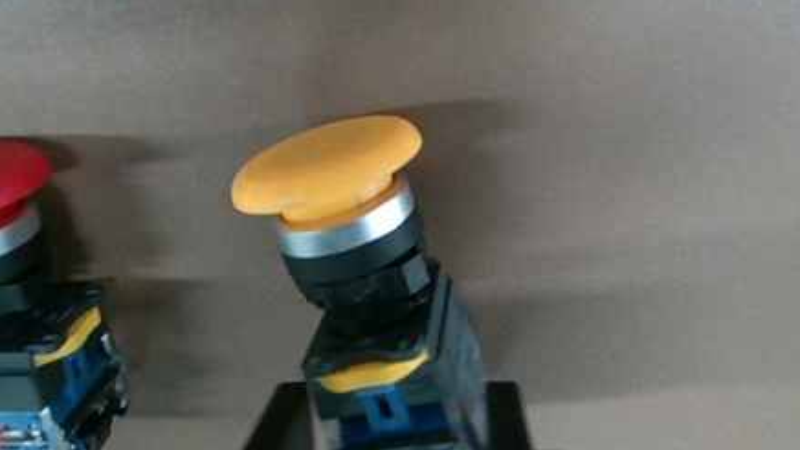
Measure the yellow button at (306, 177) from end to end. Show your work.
Actual size ≈ 4.0 cm
Opposite edges: (233, 202), (421, 139)
Apparent size = sqrt((421 - 233)^2 + (202 - 139)^2) = 198 px
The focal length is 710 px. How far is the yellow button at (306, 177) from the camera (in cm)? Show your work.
Distance = focal length * actual size / apparent size = 710 * 4.0 / 198 = 14.3 cm
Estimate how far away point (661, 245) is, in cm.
17.0
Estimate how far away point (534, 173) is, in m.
0.166
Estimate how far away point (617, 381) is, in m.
0.183
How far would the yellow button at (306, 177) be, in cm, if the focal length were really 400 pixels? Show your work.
Distance = focal length * actual size / apparent size = 400 * 4.0 / 198 = 8.1 cm
